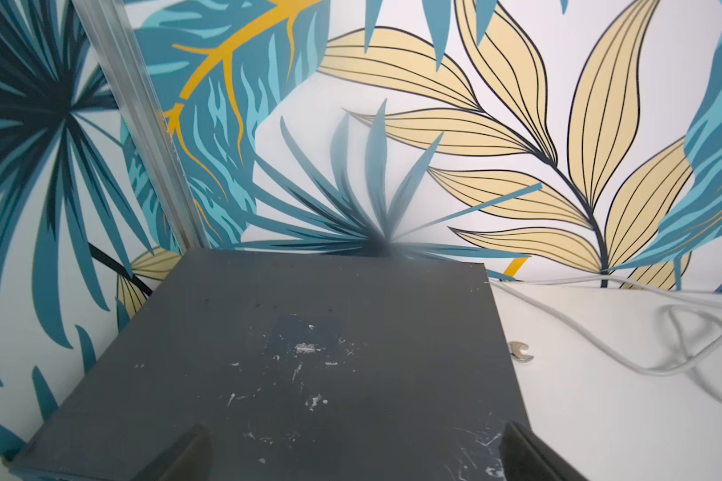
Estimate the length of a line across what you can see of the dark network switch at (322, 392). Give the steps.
Physical span ≈ 43.3 cm
Endpoints: (79, 383), (523, 401)
Span in the image = √((523 - 79)² + (401 - 383)²) = 444 px
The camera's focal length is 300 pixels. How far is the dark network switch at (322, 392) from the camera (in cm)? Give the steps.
Depth = focal length · physical span / span in the image = 300 · 43.3 / 444 = 29.3 cm
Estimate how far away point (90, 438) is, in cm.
26.3
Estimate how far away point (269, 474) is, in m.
0.240
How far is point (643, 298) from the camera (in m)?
0.437
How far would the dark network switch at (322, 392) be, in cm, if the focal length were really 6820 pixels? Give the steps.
Depth = focal length · physical span / span in the image = 6820 · 43.3 / 444 = 665.1 cm
